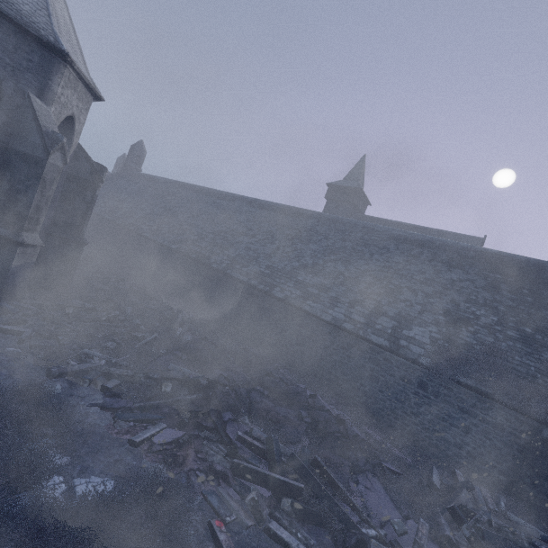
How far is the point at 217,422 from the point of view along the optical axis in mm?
6371

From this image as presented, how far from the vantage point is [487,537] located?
19.3 feet

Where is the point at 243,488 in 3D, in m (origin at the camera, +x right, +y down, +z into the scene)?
(-0.57, 3.96, 5.29)

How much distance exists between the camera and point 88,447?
4.98m

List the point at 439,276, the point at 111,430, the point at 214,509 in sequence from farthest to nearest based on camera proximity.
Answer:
the point at 439,276 → the point at 111,430 → the point at 214,509

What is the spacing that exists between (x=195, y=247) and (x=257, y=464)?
49.3 feet

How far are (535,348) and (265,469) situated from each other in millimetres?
10501

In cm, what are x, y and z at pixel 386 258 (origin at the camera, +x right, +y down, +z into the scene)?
(603, -83, 1557)

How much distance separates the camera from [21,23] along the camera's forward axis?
718 cm

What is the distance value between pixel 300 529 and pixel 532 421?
817 centimetres

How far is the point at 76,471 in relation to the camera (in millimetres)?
4489

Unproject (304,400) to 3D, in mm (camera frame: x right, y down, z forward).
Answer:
(932, 3887, 8814)

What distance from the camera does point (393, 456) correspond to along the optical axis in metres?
8.31

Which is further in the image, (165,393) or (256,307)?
(256,307)

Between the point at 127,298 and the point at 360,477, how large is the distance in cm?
1219

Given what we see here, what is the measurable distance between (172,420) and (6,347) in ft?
14.4

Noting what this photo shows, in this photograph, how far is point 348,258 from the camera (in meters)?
15.9

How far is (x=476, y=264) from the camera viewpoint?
14443mm

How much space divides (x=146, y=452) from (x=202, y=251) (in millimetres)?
13936

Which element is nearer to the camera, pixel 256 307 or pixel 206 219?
pixel 256 307

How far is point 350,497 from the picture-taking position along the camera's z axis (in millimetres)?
5759

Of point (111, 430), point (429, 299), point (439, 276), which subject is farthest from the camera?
point (439, 276)

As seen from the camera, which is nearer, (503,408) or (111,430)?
(111,430)
